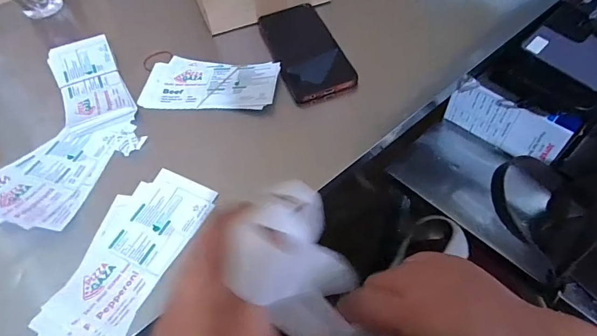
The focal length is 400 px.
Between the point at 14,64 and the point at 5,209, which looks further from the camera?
the point at 14,64

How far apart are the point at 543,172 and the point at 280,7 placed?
42.3 cm

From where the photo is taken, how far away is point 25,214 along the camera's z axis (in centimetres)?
37.1

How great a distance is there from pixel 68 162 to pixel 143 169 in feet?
0.267

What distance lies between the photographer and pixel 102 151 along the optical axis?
0.433 m

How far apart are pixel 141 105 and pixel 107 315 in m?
0.239

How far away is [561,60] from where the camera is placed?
46.1 cm

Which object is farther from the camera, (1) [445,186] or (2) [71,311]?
(1) [445,186]

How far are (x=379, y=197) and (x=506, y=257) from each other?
19.9cm

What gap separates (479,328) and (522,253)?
0.354 metres

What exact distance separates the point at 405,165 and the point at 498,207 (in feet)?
0.513

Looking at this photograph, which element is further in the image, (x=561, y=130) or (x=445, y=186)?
(x=445, y=186)

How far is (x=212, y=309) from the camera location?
21.6cm

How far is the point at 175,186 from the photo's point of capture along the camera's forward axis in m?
0.396

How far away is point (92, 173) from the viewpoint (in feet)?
1.364

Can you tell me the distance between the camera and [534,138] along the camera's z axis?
0.572m

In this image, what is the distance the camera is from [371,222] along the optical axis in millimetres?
651

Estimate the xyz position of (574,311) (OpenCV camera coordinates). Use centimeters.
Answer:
(34.3, 17.8, 49.3)

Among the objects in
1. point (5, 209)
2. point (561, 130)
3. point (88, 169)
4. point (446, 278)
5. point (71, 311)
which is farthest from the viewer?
point (561, 130)

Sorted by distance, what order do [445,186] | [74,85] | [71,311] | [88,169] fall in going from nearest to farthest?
1. [71,311]
2. [88,169]
3. [74,85]
4. [445,186]

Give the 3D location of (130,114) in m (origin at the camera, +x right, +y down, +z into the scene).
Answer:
(-0.193, -0.061, 0.454)

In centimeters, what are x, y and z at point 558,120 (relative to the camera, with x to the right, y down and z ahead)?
(36.0, -6.5, 54.9)

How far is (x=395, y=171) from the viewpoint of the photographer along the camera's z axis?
2.073 ft
